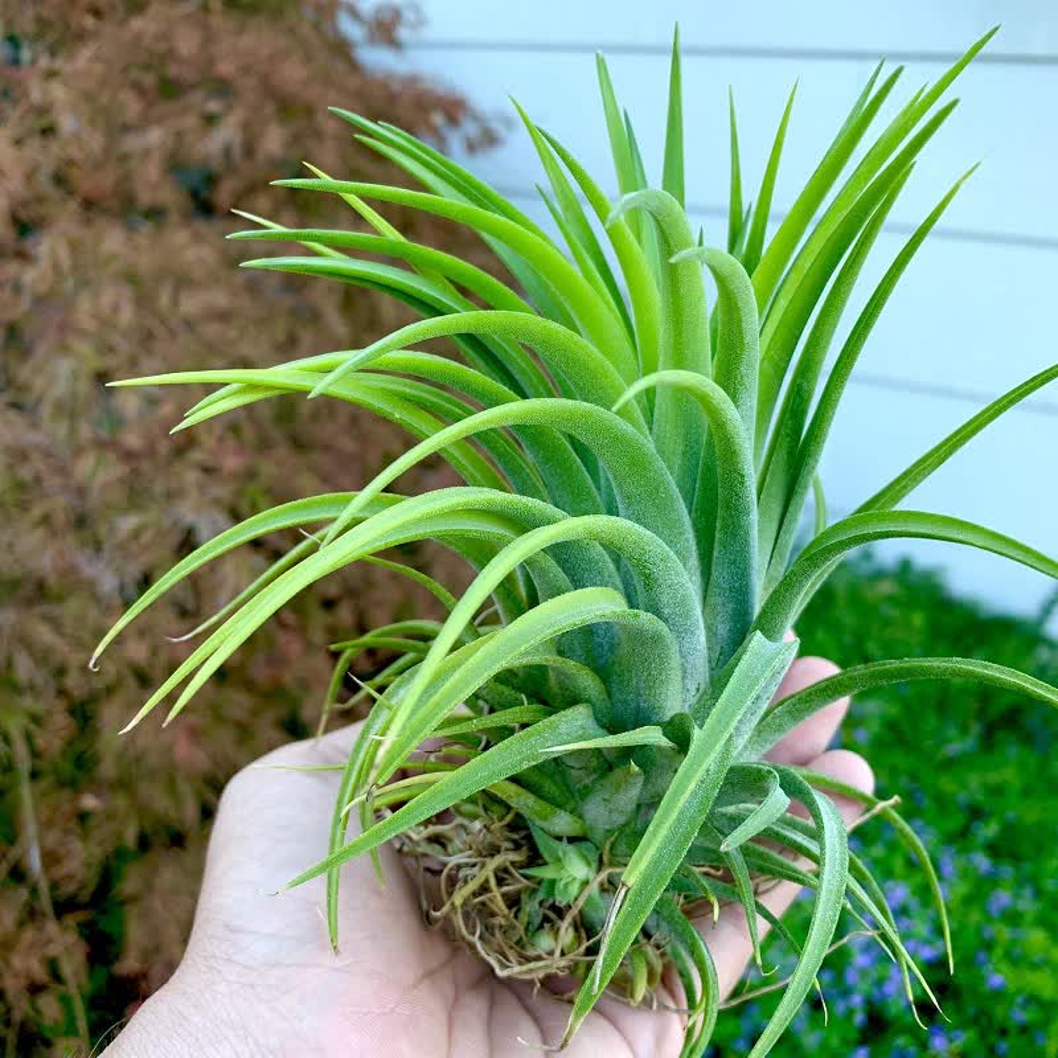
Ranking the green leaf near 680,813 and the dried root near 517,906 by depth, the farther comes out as the dried root.
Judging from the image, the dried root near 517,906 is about 6.1 cm long.
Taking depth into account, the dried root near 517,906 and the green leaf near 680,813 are 7.1 cm apart.
